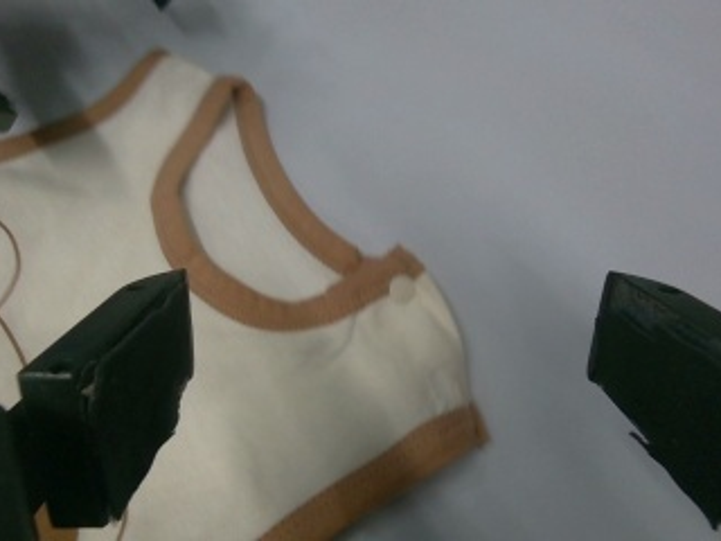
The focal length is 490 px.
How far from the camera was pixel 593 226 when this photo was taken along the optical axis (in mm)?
181

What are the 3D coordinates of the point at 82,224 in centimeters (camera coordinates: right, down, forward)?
(-10.9, -1.8, 18.6)

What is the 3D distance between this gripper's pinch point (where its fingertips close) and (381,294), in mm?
55

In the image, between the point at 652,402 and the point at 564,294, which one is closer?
the point at 652,402

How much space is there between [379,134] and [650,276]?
114 mm

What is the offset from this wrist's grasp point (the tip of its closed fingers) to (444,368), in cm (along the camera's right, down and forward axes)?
(2.2, 2.5, 4.3)

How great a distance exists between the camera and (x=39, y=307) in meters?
0.169

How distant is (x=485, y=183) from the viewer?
0.191m

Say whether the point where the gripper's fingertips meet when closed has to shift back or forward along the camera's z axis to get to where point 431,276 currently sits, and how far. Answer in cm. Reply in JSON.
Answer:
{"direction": "forward", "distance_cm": 5.9}

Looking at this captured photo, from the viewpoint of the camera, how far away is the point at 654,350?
0.080 metres

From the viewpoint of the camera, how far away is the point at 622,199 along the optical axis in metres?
0.187

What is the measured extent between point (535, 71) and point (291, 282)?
0.147 metres

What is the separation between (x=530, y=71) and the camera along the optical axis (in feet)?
0.727

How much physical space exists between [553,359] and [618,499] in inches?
1.64

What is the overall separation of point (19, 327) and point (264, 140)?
11.5 centimetres

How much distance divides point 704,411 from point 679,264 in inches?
4.78

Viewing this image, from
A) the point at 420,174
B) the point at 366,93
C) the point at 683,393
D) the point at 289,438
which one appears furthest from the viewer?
the point at 366,93

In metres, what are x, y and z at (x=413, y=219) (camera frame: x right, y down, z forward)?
(0.020, -0.019, 0.184)

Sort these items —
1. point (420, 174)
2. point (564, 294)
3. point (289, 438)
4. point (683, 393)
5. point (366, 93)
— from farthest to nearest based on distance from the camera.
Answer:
point (366, 93) → point (420, 174) → point (564, 294) → point (289, 438) → point (683, 393)

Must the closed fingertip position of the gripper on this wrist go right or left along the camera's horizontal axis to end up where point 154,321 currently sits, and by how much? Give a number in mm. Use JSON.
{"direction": "left", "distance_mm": 38}

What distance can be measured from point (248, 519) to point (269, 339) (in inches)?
2.11

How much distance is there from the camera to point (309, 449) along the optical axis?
0.473ft

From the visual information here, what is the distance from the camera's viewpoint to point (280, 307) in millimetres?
167

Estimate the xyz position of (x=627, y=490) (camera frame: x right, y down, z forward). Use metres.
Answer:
(0.075, 0.062, 0.139)

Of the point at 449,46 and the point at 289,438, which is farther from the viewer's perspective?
the point at 449,46

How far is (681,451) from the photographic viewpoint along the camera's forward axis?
0.246 feet
